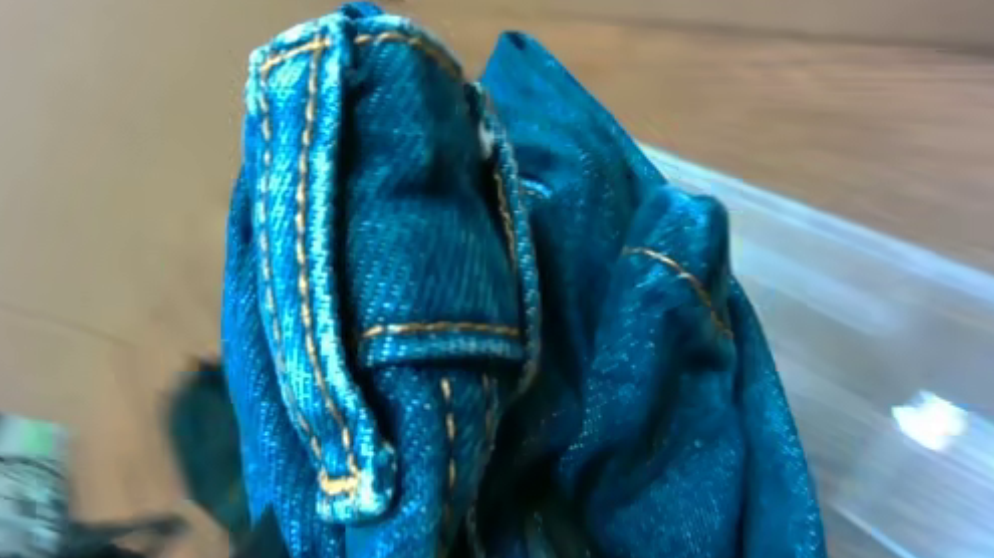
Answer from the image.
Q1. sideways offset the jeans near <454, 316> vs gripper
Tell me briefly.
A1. Close to 0.4 cm right.

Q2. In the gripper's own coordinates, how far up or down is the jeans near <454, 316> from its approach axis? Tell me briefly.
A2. Looks like 3.9 cm up.

